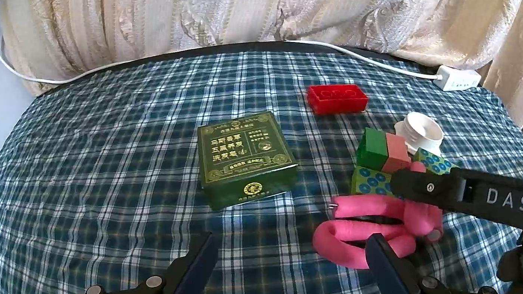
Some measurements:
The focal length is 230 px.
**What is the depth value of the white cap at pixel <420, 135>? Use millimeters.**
213 millimeters

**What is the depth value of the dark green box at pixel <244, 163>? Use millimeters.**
153 millimeters

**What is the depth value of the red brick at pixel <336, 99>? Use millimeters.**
235 millimeters

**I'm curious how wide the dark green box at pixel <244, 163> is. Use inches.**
2.5 inches

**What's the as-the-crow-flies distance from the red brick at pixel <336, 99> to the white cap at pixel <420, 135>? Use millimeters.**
99 millimeters

